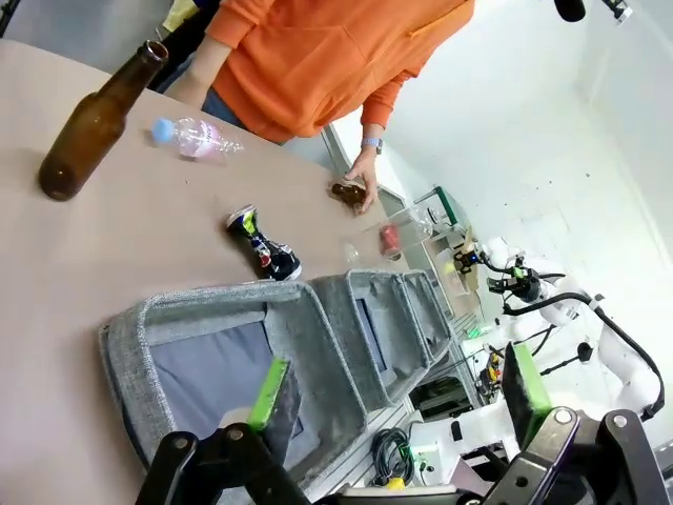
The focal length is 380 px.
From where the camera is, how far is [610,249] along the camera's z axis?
294.3 cm

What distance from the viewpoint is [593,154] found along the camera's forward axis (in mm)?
3035

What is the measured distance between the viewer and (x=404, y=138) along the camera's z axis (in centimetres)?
352.4

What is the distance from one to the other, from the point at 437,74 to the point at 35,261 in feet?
10.096

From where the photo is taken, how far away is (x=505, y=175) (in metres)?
3.469

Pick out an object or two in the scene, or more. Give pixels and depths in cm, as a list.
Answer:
- black can (264,245): 54.1 cm

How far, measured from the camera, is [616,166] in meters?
2.913

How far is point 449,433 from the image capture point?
935mm

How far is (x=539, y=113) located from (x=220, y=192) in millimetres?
3789

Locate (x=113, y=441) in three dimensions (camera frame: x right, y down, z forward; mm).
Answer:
(-197, 162, 269)

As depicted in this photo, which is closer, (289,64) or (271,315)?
(271,315)

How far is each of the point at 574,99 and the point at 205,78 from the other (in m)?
3.855

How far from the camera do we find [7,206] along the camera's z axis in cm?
26.2

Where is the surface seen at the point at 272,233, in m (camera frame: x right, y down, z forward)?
(-0.110, -0.044, 0.654)

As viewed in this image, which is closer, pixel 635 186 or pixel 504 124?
pixel 635 186

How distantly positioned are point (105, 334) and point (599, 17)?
391.9cm

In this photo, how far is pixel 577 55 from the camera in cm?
270.8

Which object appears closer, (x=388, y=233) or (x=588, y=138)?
(x=388, y=233)
